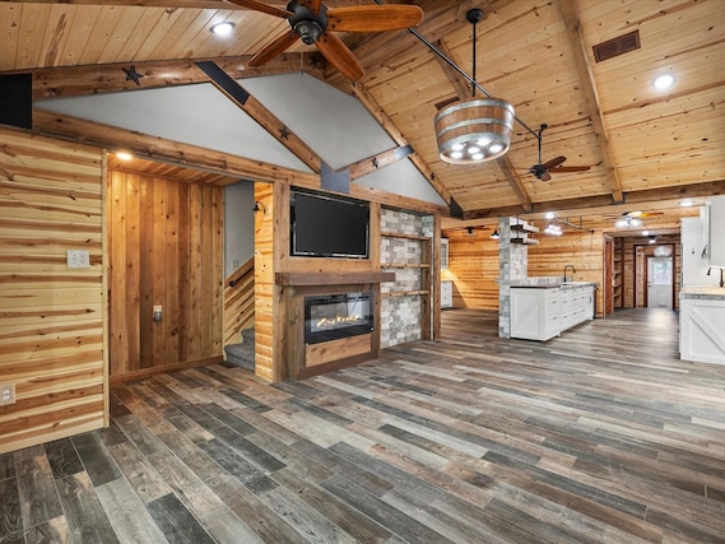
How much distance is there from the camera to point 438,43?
4129 millimetres

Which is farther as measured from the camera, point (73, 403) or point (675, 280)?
point (675, 280)

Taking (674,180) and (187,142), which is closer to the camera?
(187,142)

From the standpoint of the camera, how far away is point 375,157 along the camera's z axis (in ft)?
17.5

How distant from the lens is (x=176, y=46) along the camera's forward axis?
3.20m

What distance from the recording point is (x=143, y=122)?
3263 millimetres

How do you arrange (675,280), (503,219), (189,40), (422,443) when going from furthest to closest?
(675,280)
(503,219)
(189,40)
(422,443)

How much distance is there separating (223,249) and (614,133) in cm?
546

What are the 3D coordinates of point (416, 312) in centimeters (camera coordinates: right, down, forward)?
(95, 72, 643)

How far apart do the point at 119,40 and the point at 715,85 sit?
18.2ft

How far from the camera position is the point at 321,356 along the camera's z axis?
14.7ft

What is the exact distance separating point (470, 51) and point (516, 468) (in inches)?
165

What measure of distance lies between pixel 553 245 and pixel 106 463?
10.7 metres

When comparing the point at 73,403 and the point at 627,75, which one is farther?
the point at 627,75

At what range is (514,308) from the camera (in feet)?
21.1

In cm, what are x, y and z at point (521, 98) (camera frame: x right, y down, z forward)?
(199, -215, 448)

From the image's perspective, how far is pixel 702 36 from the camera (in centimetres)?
332

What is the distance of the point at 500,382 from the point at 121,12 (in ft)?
14.5

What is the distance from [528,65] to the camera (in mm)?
4087

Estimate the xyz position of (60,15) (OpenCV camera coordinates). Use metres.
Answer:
(-1.81, -1.54, 2.32)

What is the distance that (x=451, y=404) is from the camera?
331 centimetres

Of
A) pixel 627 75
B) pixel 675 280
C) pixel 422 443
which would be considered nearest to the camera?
pixel 422 443

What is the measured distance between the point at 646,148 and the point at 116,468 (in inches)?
252
